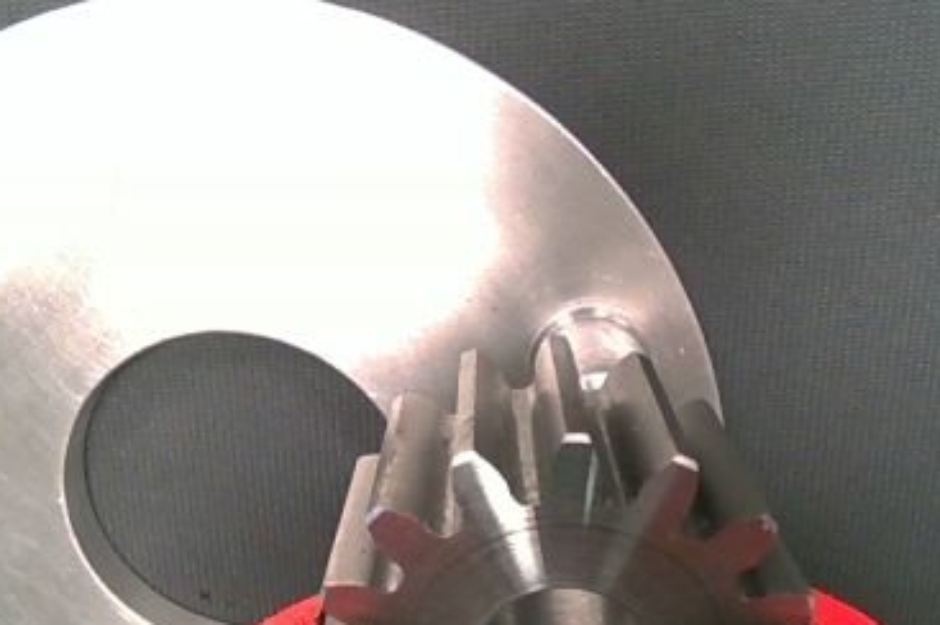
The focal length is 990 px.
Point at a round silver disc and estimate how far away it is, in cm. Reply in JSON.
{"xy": [142, 170], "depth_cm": 12.6}
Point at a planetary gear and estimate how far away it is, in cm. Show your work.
Location: (564, 592)
Endpoints: (325, 576), (809, 608)
Size in the image = sqrt((809 - 325)^2 + (608 - 576)^2) = 485 px
Actual size ≈ 3.9 cm
Depth = focal length * actual size / size in the image = 990 * 3.9 / 485 = 8.0 cm
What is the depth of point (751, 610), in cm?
7.9
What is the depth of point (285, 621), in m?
0.086
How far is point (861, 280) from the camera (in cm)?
13.5
